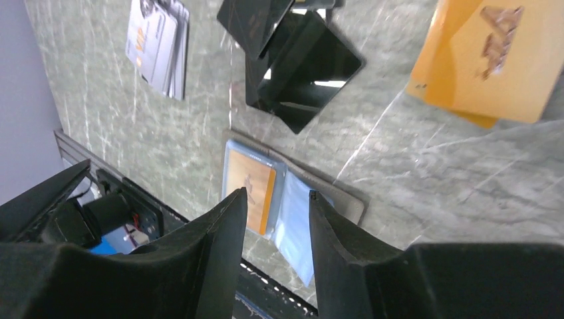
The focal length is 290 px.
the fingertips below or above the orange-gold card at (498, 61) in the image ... below
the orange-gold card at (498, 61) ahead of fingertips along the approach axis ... 5 centimetres
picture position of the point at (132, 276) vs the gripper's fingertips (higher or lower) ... lower
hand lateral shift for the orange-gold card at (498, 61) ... right by 11 centimetres
